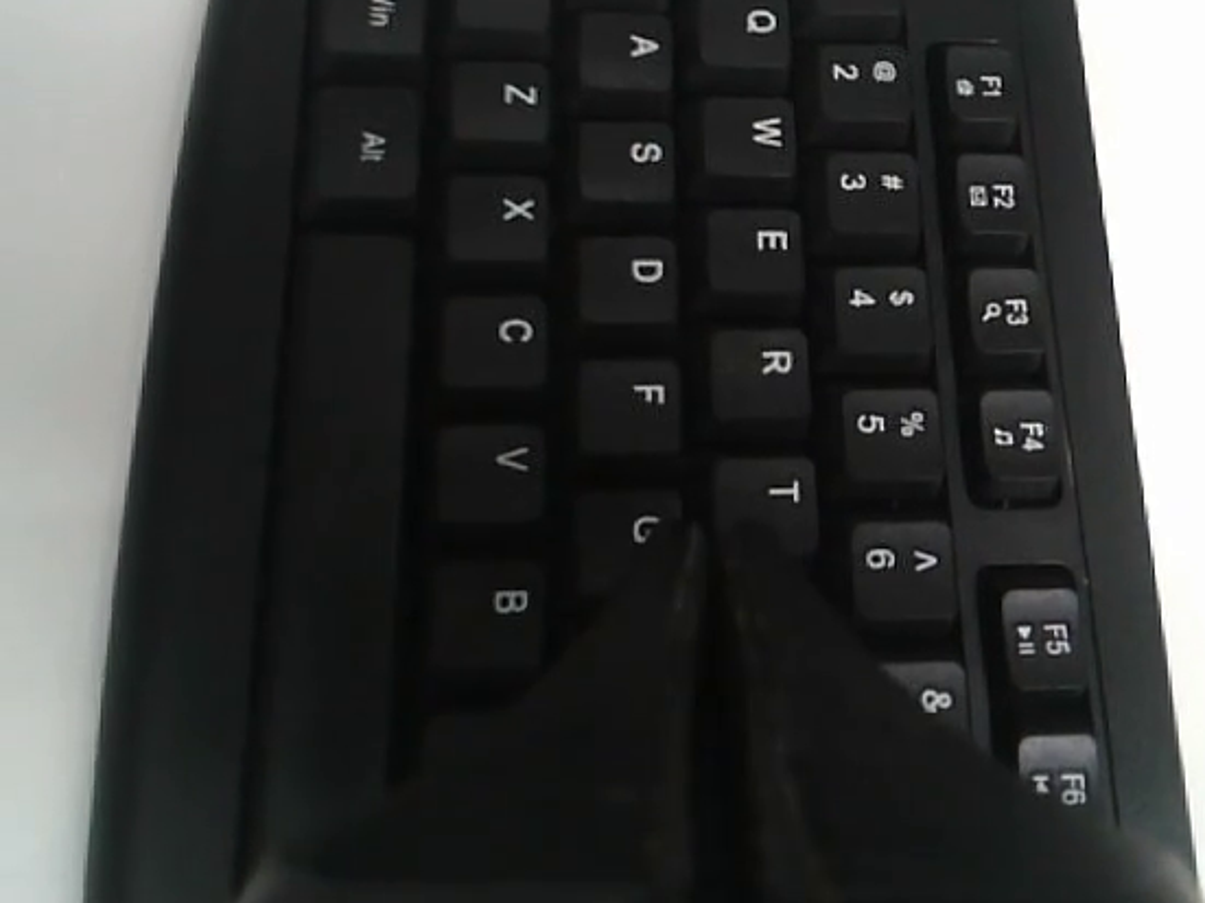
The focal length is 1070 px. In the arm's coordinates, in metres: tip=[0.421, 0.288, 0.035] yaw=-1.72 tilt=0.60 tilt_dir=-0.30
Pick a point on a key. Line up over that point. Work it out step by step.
Key: pixel (644, 49)
Spot straight below the gripper: (686, 647)
Offset right in the image ≈ -0.008 m
Offset up in the image ≈ 0.089 m
Image right, in the arm's axes = (cos(yaw), sin(yaw)) = (cos(-1.72), sin(-1.72)) = (-0.149, -0.989)
Image up, in the arm's axes = (-sin(yaw), cos(yaw)) = (0.989, -0.149)
Move = offset right · image right + offset up · image up = -0.008 · (-0.149, -0.989) + 0.089 · (0.989, -0.149) = (0.089, -0.005) m
Goal = tip + move = (0.421, 0.288) + (0.089, -0.005) = (0.510, 0.283) m
Distance to move = √(0.089² + (-0.005)²) = 0.089 m
Lined up before the move (within 0.02 m)? 0.089 ≥ 0.02, so no
